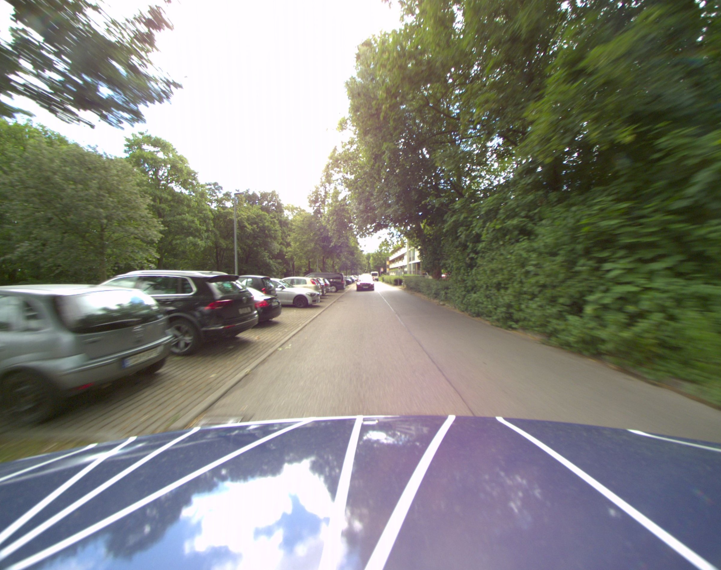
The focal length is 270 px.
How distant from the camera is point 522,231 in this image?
237 inches

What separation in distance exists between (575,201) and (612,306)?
2809 mm

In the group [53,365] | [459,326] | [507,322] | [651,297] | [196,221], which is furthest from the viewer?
[196,221]

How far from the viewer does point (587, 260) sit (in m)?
5.05

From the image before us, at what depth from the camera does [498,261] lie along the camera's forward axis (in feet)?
24.9

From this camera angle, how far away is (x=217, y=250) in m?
32.5

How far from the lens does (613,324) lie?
4.07 meters

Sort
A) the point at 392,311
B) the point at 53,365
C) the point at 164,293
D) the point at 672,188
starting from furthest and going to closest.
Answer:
1. the point at 392,311
2. the point at 164,293
3. the point at 672,188
4. the point at 53,365

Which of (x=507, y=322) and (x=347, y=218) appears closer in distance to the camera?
(x=507, y=322)

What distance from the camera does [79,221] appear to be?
12151 millimetres

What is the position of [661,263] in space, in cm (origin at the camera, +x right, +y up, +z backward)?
(405, 29, -366)

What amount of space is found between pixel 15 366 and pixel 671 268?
7810 mm

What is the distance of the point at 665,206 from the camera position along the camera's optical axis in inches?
152

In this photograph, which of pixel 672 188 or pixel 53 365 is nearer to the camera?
pixel 53 365

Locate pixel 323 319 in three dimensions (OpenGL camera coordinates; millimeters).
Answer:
(-1463, -1340, -10711)

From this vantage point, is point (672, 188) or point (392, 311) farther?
point (392, 311)

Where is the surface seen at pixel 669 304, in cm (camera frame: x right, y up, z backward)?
(394, -25, -348)

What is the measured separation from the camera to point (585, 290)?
454cm

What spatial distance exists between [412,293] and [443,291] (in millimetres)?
8334

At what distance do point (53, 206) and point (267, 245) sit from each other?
23076 millimetres

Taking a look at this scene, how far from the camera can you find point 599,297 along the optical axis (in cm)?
432

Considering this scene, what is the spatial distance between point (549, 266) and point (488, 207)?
3033 millimetres

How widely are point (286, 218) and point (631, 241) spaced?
4166cm
